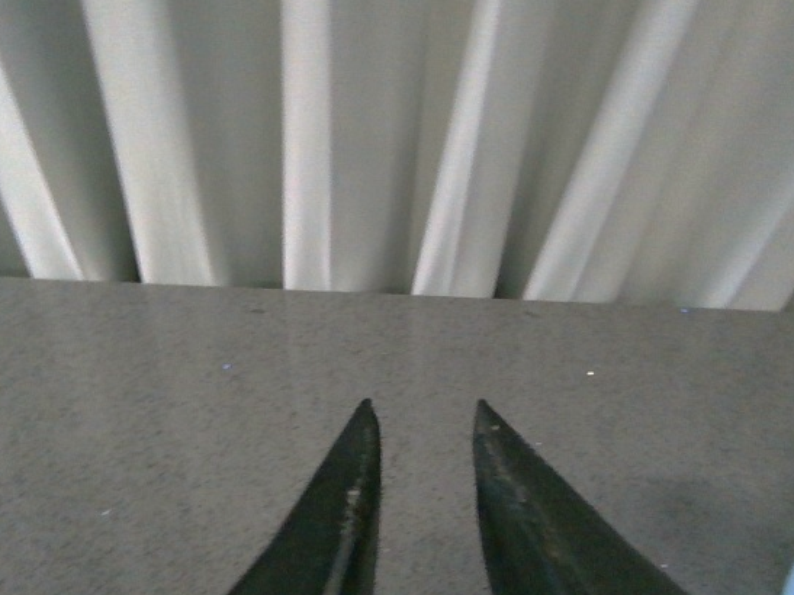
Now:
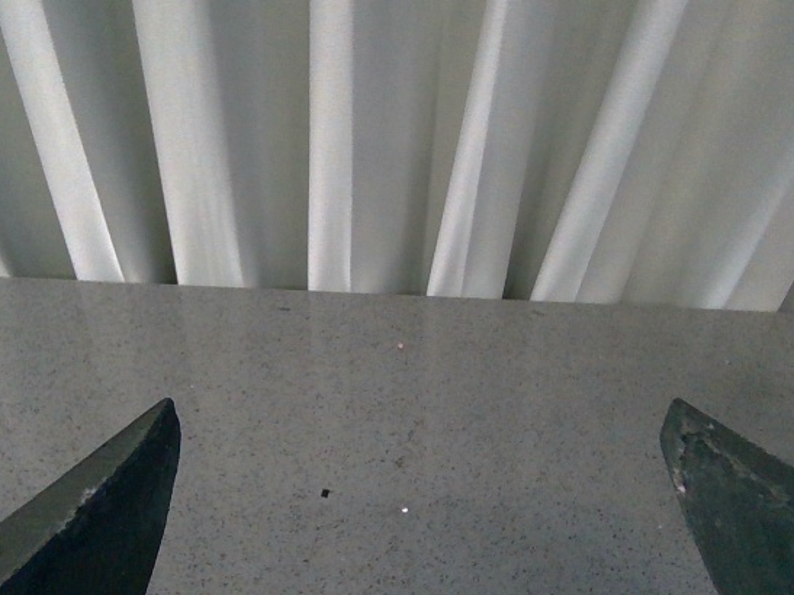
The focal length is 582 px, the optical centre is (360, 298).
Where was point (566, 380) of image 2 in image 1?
[562, 393]
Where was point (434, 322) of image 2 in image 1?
[420, 326]
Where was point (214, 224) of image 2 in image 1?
[179, 219]
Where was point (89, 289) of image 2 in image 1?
[42, 289]
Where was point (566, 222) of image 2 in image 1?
[563, 218]
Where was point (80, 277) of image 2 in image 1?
[33, 275]
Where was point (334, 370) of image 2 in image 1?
[311, 383]
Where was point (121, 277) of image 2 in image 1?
[78, 274]
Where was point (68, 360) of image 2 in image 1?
[17, 374]
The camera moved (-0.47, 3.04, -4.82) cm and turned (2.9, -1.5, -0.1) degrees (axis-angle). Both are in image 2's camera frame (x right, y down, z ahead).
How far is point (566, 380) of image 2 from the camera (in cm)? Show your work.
Match in image 1: (562, 393)
Lens distortion: small
Without the rotation = (562, 393) rotated by (-2.9, 1.5, 0.1) degrees = (581, 425)
Disparity in y = 425 - 380 = 45 px
Pixels from centre = 425 - 298 = 127 px
Depth = (focal length * move down - pixels from centre * move ahead) / disparity = (582 * 3.04 - 127 * (-4.82)) / 45 = (1769.28 - (-612.14)) / 45 = 2381.42 / 45 = 52.9 cm
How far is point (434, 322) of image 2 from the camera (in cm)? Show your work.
Match in image 1: (420, 326)
Lens distortion: small
Without the rotation = (420, 326) rotated by (-2.9, 1.5, 0.1) degrees = (436, 356)
Disparity in y = 356 - 322 = 34 px
Pixels from centre = 356 - 298 = 58 px
Depth = (focal length * move down - pixels from centre * move ahead) / disparity = (582 * 3.04 - 58 * (-4.82)) / 34 = (1769.28 - (-279.56)) / 34 = 2048.84 / 34 = 60.3 cm
